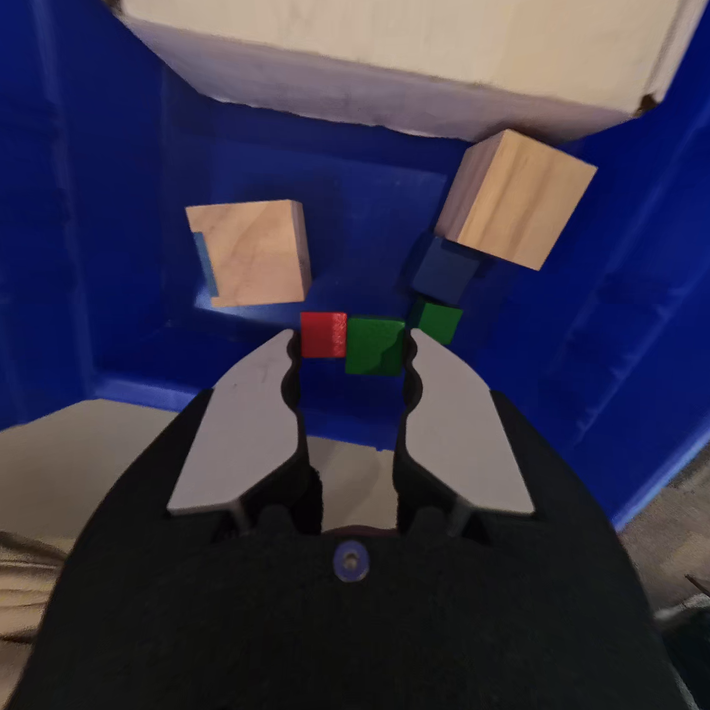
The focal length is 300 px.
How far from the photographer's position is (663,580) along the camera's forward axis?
5.078 ft

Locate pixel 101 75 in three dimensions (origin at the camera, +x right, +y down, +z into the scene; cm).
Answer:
(-8.3, -9.1, 9.8)

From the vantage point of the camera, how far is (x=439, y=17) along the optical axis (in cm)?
7.9

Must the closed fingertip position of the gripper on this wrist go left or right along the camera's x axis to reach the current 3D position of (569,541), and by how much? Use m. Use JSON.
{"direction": "right", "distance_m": 0.041}

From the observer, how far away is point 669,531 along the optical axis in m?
1.359

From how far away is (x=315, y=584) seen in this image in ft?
0.152

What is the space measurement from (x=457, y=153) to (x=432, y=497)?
148mm

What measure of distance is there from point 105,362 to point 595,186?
223 mm

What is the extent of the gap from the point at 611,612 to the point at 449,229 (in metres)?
0.126

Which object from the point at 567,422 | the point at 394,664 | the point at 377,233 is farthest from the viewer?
the point at 377,233

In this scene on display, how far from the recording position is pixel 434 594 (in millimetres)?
46

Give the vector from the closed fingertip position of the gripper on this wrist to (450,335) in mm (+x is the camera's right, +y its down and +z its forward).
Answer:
(51, 0, 13)

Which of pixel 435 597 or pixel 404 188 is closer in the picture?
pixel 435 597

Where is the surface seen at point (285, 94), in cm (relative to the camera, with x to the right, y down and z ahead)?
(-2.5, -9.5, 10.9)

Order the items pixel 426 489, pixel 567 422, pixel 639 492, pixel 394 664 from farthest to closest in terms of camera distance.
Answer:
pixel 567 422
pixel 639 492
pixel 426 489
pixel 394 664

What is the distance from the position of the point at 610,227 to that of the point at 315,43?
0.122 metres

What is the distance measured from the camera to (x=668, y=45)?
0.082 meters

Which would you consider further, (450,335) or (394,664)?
(450,335)

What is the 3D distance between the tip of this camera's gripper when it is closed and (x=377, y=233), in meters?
0.054

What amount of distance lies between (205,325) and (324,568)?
15.4 centimetres

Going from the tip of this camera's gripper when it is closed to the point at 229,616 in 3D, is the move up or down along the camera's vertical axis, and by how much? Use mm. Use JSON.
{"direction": "down", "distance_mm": 48}

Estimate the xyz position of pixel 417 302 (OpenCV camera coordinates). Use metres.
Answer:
(0.034, -0.028, 0.161)

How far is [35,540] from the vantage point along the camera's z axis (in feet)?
1.072

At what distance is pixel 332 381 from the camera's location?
167 mm

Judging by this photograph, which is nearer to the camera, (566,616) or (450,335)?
(566,616)

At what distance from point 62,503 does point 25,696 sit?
0.892 feet

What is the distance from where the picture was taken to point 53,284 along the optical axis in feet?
0.330
